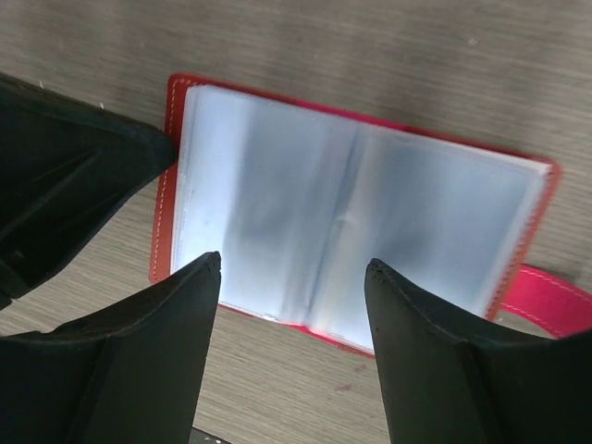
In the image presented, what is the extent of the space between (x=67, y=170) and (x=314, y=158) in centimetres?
9.0

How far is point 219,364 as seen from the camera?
0.20m

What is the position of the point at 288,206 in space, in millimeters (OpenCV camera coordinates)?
(-4, -6, 158)

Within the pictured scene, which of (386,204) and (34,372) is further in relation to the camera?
(386,204)

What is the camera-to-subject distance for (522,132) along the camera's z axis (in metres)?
0.13

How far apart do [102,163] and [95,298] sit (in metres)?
0.11

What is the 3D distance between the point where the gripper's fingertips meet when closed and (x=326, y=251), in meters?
0.02

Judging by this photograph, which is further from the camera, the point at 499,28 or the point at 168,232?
the point at 168,232

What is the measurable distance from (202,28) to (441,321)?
0.463ft

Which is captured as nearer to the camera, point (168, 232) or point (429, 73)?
point (429, 73)

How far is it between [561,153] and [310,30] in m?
0.10

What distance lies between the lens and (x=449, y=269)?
0.487 ft

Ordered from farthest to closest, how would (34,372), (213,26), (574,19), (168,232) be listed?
1. (168,232)
2. (213,26)
3. (574,19)
4. (34,372)

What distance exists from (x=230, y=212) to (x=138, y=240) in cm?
5.7

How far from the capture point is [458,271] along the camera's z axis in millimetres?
148

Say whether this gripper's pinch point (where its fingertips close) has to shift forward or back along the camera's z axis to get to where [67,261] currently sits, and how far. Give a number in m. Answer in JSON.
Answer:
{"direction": "back", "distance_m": 0.024}

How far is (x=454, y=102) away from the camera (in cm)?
13.3

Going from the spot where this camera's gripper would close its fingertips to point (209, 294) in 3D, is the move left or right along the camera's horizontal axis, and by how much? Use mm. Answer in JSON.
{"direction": "left", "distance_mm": 30}

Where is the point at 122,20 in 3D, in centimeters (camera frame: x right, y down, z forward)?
(-7.5, -8.7, 15.5)

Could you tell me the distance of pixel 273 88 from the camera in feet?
0.48

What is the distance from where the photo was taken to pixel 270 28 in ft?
0.46

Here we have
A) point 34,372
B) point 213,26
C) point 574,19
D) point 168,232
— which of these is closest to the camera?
point 34,372

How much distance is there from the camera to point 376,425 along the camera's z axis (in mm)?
184

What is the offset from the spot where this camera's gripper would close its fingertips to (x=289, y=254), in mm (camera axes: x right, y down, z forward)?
(-1, -3, 15)

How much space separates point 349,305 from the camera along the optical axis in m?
0.17

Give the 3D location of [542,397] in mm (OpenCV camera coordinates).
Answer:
(33, 23, 48)

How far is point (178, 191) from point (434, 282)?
0.12 meters
